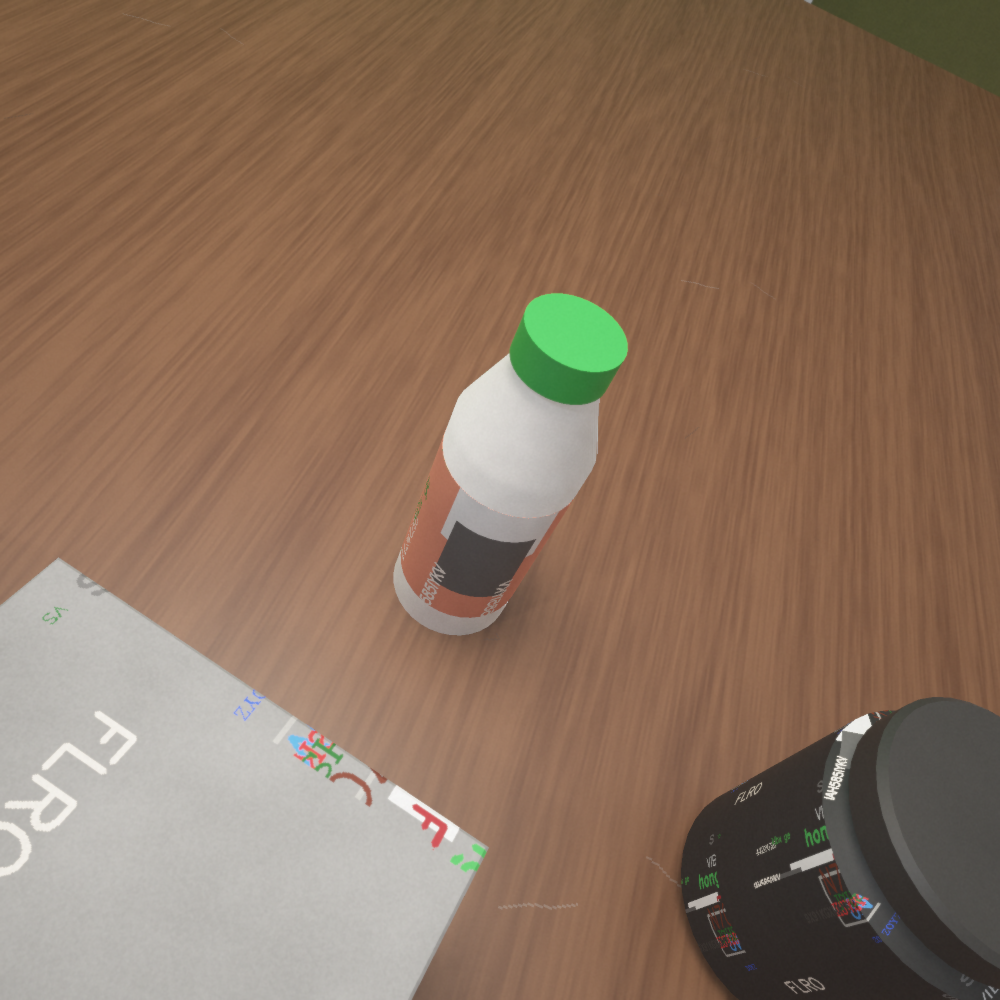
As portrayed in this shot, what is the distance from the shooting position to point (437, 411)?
37.0cm

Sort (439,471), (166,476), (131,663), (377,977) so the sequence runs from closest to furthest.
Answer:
(377,977)
(131,663)
(439,471)
(166,476)

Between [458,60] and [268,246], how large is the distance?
282 millimetres

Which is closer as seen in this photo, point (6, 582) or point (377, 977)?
point (377, 977)

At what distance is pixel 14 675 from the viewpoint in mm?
170

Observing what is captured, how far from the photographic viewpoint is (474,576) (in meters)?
0.27

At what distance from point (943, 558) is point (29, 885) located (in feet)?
1.39

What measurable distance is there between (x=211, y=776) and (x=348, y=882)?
0.04 m

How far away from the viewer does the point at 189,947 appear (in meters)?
0.15

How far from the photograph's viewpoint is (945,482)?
1.502ft

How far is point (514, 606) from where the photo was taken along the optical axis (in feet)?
1.05

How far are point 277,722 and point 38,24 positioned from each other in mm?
476

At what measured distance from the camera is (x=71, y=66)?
0.44m

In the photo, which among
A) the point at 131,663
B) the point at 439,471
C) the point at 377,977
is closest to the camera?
the point at 377,977

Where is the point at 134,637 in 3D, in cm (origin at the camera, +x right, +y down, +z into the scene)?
(-8.5, 3.2, 18.2)

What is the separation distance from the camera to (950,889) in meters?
0.18

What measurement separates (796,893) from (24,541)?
271 mm

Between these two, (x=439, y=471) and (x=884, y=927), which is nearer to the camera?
(x=884, y=927)

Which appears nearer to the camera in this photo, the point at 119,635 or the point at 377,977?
the point at 377,977

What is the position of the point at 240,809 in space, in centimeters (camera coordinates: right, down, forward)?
(-5.5, 6.6, 16.8)

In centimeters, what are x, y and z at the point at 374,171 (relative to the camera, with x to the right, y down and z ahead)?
(-7.5, -19.6, 46.8)

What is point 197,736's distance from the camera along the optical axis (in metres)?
0.17

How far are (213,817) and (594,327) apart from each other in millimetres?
152
